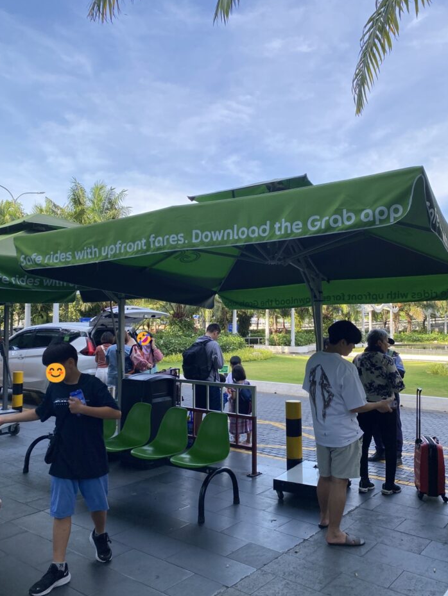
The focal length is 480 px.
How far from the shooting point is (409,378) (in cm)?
1619

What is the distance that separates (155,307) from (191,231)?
95.6ft

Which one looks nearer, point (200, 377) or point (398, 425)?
point (398, 425)

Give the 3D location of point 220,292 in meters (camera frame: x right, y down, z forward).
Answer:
(-0.05, -0.08, 7.07)

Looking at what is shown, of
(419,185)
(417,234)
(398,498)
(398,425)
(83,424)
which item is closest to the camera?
(419,185)

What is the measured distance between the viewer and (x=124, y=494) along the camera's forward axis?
5.10 m

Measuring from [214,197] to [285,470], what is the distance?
3593mm

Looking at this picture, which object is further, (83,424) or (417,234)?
(417,234)

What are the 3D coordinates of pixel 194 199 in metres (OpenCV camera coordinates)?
(-0.29, -0.95, 4.69)

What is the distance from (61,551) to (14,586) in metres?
0.42

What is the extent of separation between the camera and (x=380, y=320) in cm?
6350

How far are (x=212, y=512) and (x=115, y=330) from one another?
126 inches

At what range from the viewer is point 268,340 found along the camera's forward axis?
33.2 metres

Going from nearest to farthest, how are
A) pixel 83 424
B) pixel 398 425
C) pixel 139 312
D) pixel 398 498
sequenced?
pixel 83 424 < pixel 398 498 < pixel 398 425 < pixel 139 312

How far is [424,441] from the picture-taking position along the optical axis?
4968mm

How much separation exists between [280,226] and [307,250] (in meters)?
1.23

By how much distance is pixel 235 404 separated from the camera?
7117 mm

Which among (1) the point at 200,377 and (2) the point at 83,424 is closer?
(2) the point at 83,424

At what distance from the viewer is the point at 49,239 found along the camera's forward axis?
4.42 m

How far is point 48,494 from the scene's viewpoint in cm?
514

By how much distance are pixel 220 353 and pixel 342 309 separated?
3071 centimetres

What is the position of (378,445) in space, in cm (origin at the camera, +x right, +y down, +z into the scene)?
(214, 205, 668)

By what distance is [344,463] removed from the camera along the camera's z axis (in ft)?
12.6
